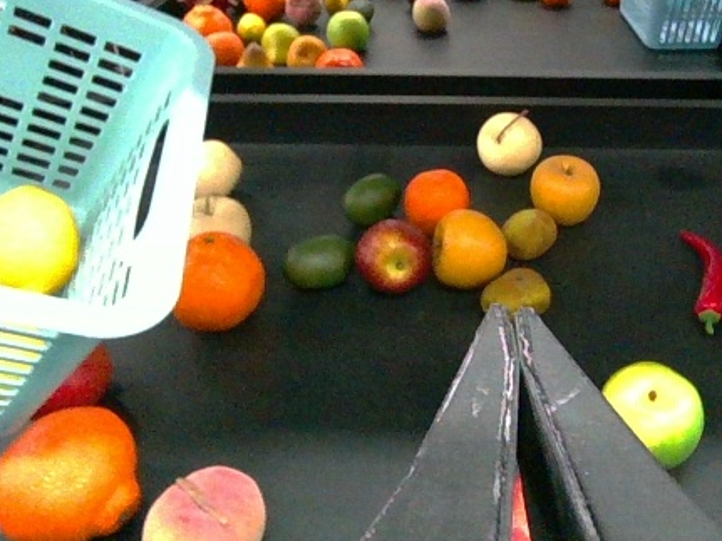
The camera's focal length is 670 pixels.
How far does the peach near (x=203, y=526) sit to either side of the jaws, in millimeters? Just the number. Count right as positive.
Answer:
-174
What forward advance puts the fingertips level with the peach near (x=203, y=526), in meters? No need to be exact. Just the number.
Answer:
0.19
